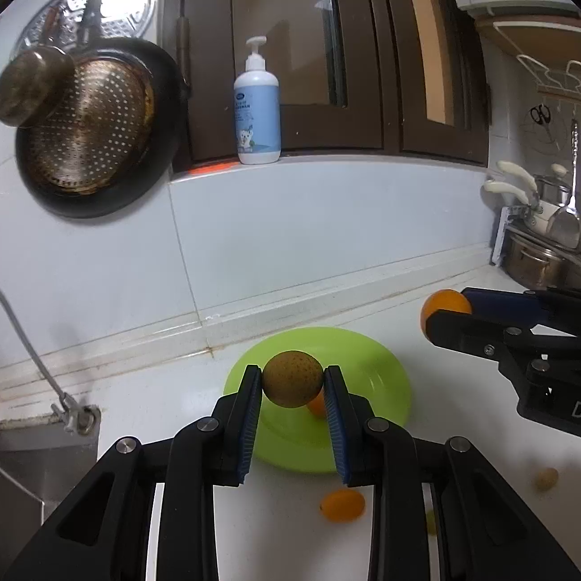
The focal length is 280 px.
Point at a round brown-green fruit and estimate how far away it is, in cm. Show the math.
Location: (292, 378)
Edges: (262, 385), (323, 383)
Size in pixels = sqrt((323 - 262)^2 + (385 - 383)^2) = 61 px
Physical size ≈ 2.5 cm
Depth = focal length * physical size / size in pixels = 280 * 2.5 / 61 = 11.5 cm
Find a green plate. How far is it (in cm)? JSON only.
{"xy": [367, 376], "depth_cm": 32.6}
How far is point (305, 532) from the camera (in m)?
0.178
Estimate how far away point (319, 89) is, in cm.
35.2
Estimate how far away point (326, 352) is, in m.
0.365
